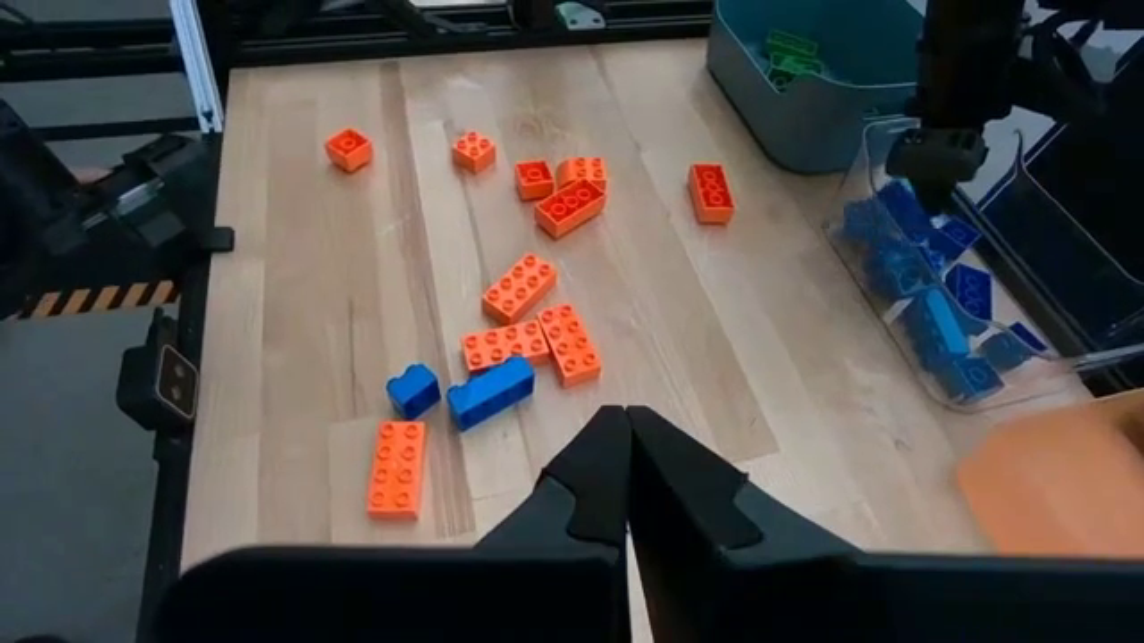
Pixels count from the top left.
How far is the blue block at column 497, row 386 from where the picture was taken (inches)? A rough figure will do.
17
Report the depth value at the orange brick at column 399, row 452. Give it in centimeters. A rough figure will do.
40
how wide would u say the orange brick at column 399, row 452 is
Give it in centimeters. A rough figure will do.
3
